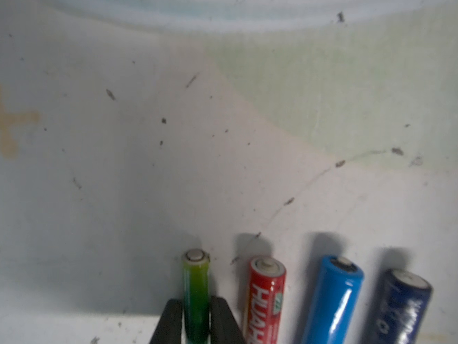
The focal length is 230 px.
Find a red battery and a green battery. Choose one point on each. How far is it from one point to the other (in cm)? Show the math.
Red battery: pixel (263, 302), depth: about 8.4 cm
Green battery: pixel (194, 259), depth: about 8.6 cm
Difference across the image: about 2.9 cm
Depth difference = 8.6 - 8.4 = 0.2 cm
Straight-line distance = sqrt(difference across the image^2 + depth difference^2) = sqrt(2.9^2 + 0.2^2) = 2.9 cm
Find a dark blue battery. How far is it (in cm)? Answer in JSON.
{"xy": [407, 292], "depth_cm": 8.6}
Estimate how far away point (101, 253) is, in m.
0.092
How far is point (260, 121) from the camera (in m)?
0.082
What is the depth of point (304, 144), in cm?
8.4
